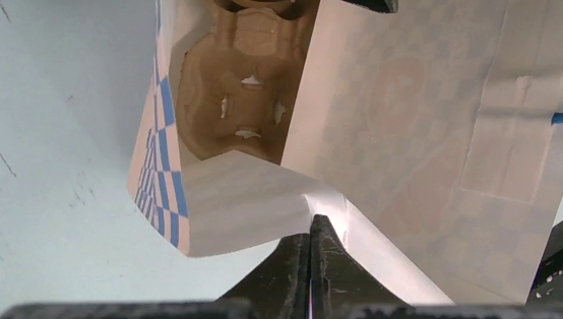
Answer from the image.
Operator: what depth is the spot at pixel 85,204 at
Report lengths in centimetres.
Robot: 41 centimetres
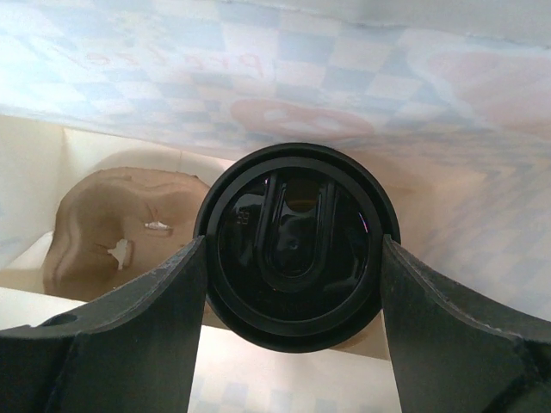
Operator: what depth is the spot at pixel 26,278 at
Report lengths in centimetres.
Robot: 27 centimetres
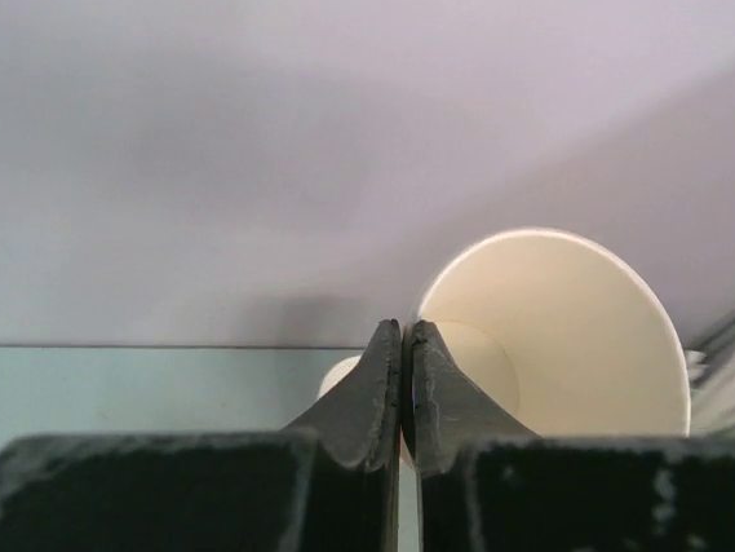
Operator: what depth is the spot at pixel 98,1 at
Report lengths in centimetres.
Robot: 35 centimetres
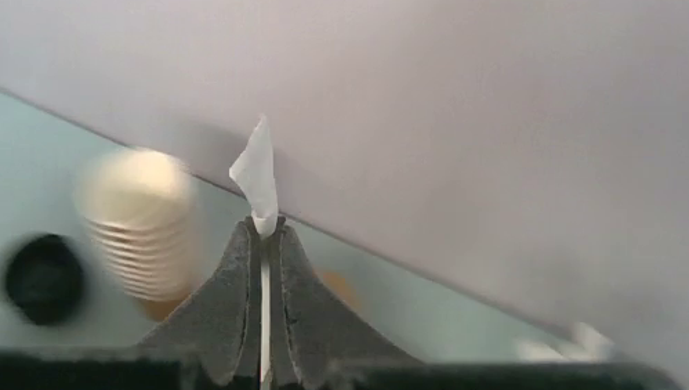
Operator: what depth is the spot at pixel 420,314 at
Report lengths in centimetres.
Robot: 67 centimetres
